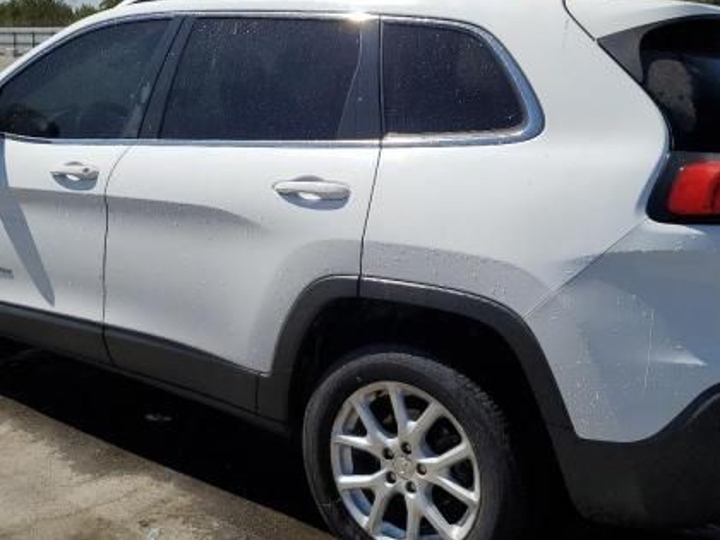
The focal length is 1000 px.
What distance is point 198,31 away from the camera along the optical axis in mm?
3666

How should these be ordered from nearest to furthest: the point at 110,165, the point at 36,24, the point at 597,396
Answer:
the point at 597,396 < the point at 110,165 < the point at 36,24

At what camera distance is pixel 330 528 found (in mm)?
3262

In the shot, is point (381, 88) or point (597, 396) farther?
point (381, 88)

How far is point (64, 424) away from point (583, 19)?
2.83 m

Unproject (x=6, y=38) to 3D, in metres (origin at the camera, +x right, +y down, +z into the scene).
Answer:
(-19.65, -12.84, 55.36)

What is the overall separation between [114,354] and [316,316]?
110cm

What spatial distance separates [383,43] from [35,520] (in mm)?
2008

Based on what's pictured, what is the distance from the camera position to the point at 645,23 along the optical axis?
274 centimetres

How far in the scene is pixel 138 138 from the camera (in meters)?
3.70

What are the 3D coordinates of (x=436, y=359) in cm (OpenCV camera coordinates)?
(22, 26, 285)

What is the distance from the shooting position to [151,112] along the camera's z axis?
3686 millimetres

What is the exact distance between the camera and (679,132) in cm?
257

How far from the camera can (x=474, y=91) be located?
288 centimetres

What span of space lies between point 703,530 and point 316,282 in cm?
170

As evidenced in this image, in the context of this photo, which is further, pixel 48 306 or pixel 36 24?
pixel 36 24

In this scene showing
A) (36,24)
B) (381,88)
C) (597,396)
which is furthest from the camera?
(36,24)

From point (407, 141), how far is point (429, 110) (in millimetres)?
115

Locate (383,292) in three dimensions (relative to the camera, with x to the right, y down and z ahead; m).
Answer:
(0.07, 0.06, 2.88)

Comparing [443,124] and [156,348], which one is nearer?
[443,124]

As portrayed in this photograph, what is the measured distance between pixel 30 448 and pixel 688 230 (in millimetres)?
2831

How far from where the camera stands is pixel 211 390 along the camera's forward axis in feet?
11.4

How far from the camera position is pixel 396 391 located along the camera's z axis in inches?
116
